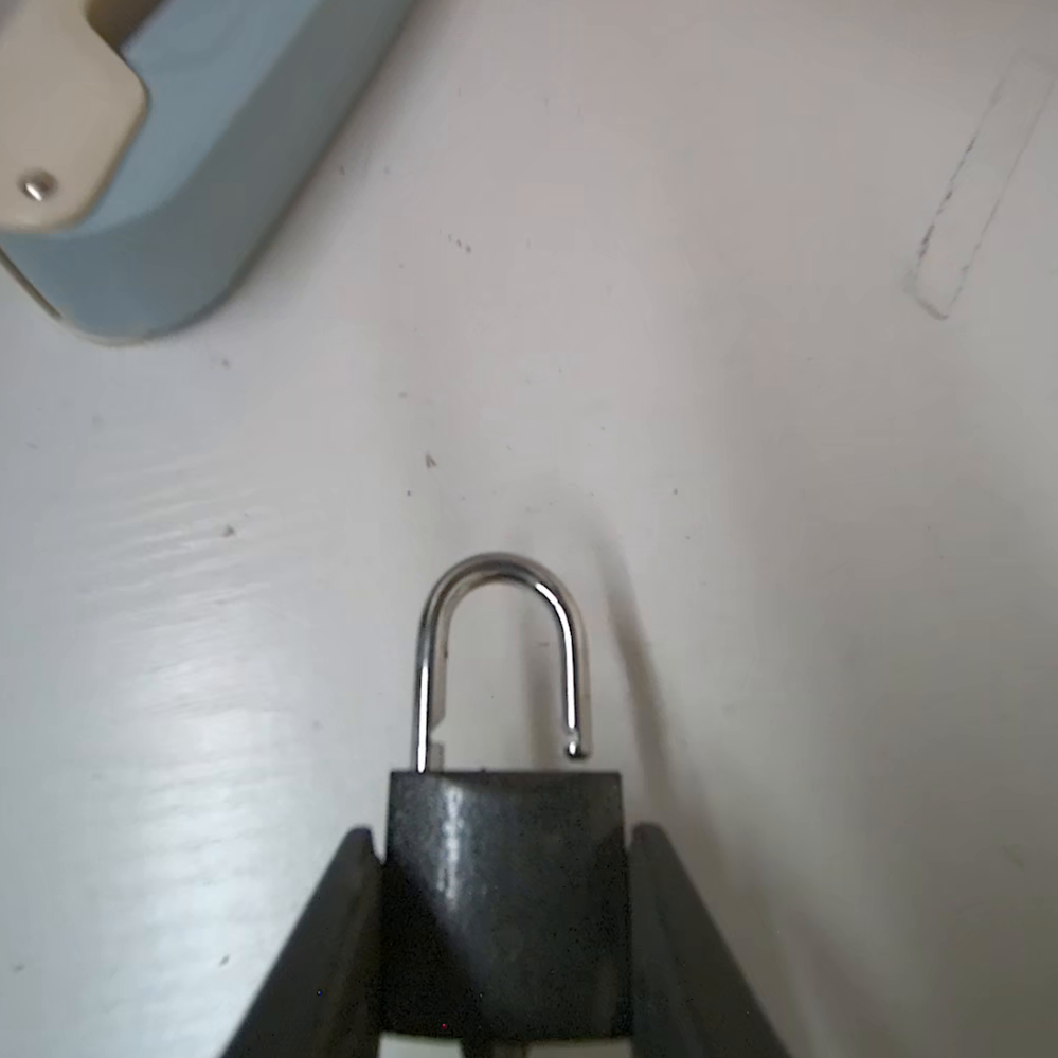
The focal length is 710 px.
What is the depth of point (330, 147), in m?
0.188
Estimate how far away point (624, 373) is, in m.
0.162
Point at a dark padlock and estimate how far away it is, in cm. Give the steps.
Position in the image: (506, 874)
Edges: (389, 799), (621, 799)
Apparent size = 621 − 389 = 232 px
Real size ≈ 3.0 cm
Depth = focal length × real size ÷ apparent size = 710 × 3.0 ÷ 232 = 9.2 cm
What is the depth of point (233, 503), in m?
0.152
